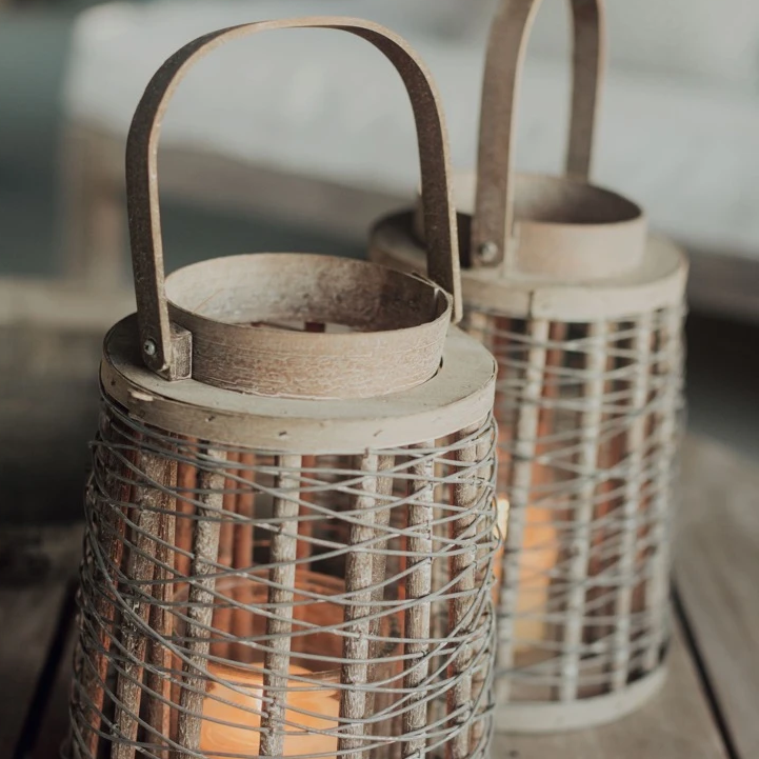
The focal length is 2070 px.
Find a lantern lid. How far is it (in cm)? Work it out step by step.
Location: (302, 413)
Endpoints: (101, 386), (492, 405)
Apparent span = √((492 − 101)² + (405 − 386)²) = 391 px
Physical span ≈ 15.6 cm
Depth = focal length × physical span / apparent span = 2070 × 15.6 / 391 = 82.6 cm
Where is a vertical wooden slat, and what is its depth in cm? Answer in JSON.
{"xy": [275, 694], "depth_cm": 83.8}
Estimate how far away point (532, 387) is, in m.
1.021
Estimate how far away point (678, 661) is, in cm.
115.3
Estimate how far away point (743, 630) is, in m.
1.185
